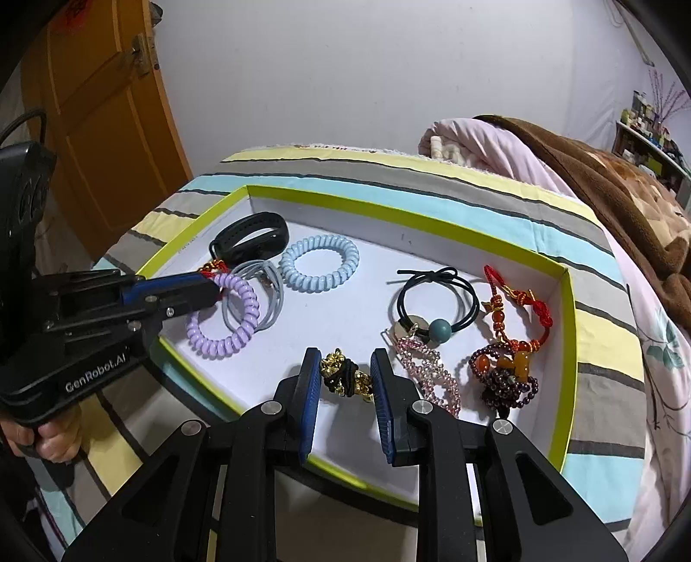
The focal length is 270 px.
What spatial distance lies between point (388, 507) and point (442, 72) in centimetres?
136.0

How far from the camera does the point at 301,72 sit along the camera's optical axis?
32.75 inches

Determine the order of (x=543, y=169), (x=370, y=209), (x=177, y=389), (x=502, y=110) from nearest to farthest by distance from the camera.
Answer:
(x=177, y=389) → (x=370, y=209) → (x=543, y=169) → (x=502, y=110)

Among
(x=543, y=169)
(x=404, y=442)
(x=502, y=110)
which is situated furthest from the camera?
(x=502, y=110)

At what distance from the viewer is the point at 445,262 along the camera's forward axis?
0.175 metres

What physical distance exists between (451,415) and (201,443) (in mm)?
72

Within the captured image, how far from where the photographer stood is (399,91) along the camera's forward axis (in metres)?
0.912

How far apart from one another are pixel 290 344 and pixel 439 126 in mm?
609

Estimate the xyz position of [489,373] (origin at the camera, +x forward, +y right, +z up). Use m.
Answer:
(0.105, 0.067, -0.038)

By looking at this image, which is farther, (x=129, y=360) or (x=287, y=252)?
(x=287, y=252)

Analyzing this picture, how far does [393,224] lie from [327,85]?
3.577 ft

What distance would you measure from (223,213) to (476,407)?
24.1 cm

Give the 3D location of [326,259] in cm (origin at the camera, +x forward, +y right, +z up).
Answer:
(19.1, -1.2, 2.2)

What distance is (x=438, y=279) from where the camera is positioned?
16.5 cm

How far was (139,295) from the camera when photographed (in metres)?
0.113

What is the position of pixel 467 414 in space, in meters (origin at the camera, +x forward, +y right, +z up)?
(0.110, 0.061, -0.061)

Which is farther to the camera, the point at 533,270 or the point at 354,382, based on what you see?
the point at 533,270

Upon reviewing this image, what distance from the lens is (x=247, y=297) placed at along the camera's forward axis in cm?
15.0

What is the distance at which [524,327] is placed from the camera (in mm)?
137

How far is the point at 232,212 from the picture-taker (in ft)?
0.735

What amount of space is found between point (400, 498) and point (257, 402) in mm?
86

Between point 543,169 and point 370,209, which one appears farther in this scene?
point 543,169

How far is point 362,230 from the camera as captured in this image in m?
0.196
